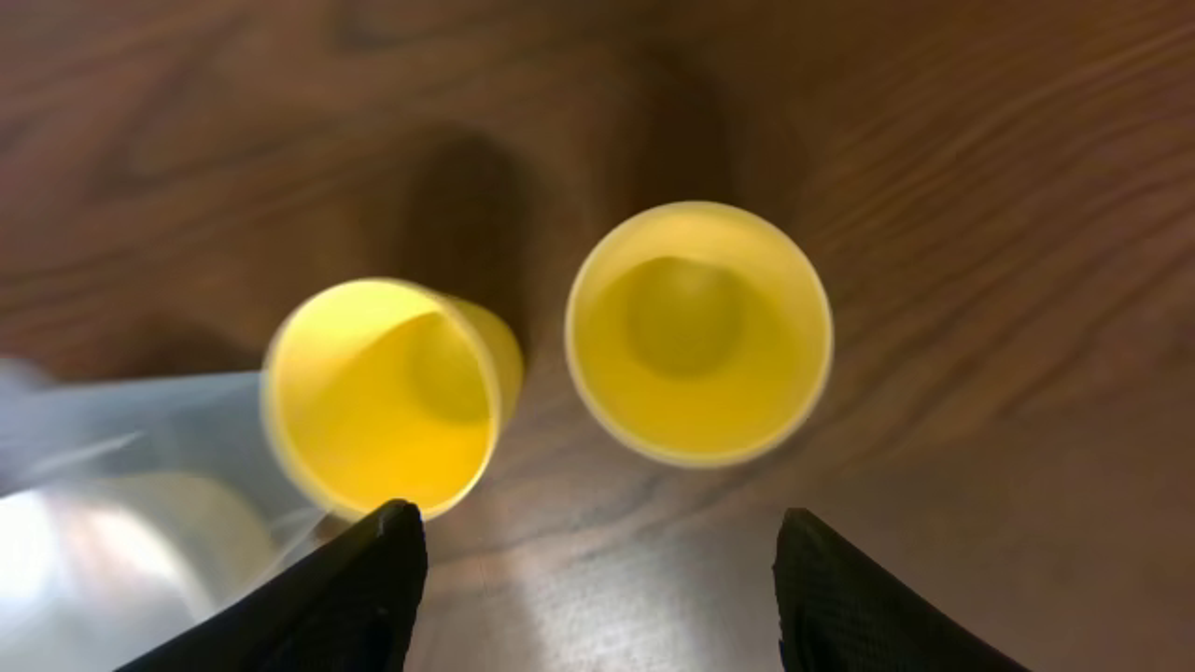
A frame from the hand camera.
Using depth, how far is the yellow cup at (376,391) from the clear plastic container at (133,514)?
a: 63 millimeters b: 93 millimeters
b: 93 millimeters
